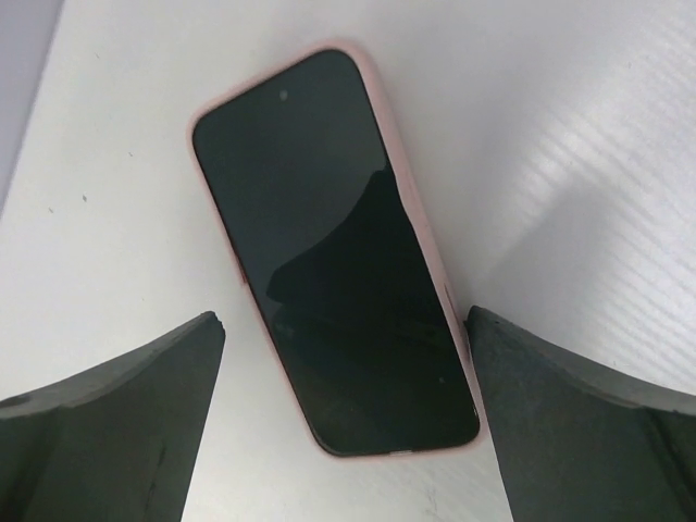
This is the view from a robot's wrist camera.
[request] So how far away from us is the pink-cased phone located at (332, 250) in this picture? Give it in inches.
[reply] 5.9 inches
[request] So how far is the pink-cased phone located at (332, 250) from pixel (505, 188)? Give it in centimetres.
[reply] 6.1 centimetres
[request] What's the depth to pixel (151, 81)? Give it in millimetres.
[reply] 168 millimetres
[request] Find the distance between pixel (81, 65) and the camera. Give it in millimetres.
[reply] 177 millimetres
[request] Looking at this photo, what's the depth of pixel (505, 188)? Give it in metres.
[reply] 0.137 metres
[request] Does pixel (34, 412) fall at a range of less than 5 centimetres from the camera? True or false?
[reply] False
